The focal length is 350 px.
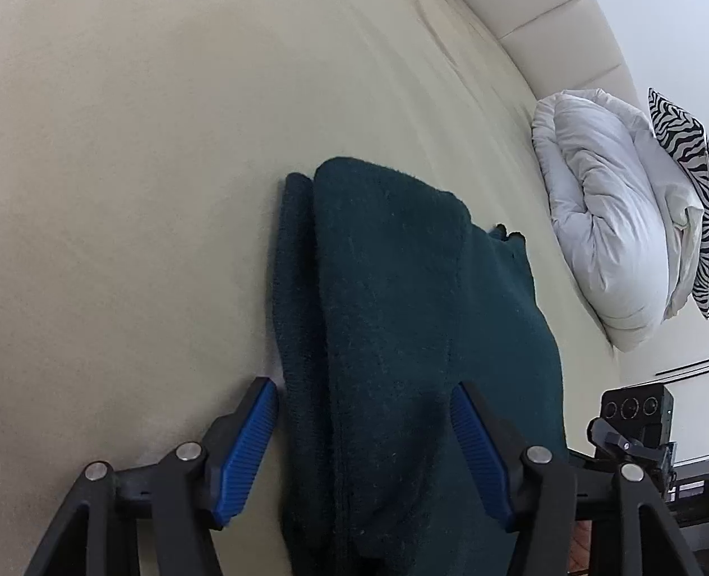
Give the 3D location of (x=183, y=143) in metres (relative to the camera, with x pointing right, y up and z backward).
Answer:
(-0.066, 0.056, -0.114)

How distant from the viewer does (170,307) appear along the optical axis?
0.322ft

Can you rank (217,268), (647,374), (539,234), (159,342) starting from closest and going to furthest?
(159,342), (217,268), (539,234), (647,374)

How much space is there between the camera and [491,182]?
1.145 ft

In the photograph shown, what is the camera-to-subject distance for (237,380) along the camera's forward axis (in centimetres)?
10.8

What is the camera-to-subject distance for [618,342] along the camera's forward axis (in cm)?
78.4

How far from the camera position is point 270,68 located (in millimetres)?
156

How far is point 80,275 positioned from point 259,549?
0.106 m

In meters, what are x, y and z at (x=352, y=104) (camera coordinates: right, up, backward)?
(-0.002, 0.118, -0.200)

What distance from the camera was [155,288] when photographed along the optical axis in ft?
0.315

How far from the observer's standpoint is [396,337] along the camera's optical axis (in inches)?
5.11

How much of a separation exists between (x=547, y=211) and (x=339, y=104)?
579mm

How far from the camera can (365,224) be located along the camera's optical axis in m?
0.142

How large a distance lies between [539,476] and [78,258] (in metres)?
0.136

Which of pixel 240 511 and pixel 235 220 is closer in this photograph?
pixel 240 511

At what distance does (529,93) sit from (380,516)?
166.2cm

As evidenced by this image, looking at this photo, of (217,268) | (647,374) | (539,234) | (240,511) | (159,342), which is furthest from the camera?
(647,374)

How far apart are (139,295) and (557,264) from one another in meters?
0.569

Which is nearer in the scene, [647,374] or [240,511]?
[240,511]

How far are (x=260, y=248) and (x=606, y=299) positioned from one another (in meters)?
0.720

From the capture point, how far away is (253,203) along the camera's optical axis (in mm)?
130

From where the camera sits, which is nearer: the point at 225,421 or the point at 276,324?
the point at 225,421

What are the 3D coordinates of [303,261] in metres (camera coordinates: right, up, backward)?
(-0.020, 0.011, -0.135)
